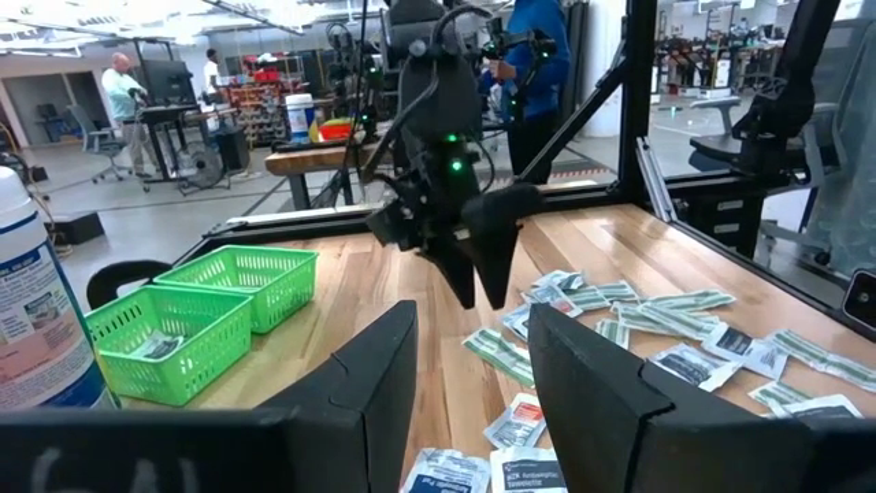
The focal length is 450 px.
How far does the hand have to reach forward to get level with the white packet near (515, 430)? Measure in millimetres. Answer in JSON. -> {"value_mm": 159}
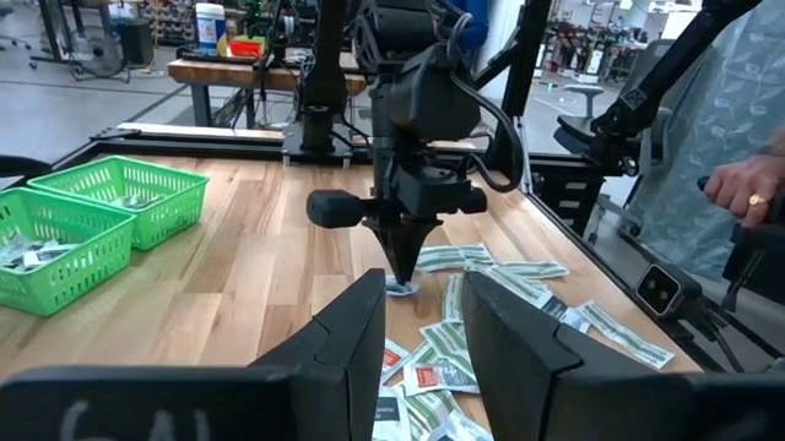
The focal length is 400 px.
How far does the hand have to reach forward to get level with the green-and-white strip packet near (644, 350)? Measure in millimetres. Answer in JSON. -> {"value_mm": 224}
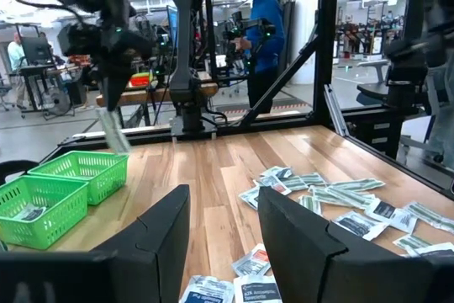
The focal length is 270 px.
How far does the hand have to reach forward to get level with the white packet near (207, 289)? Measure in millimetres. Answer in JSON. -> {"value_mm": 128}
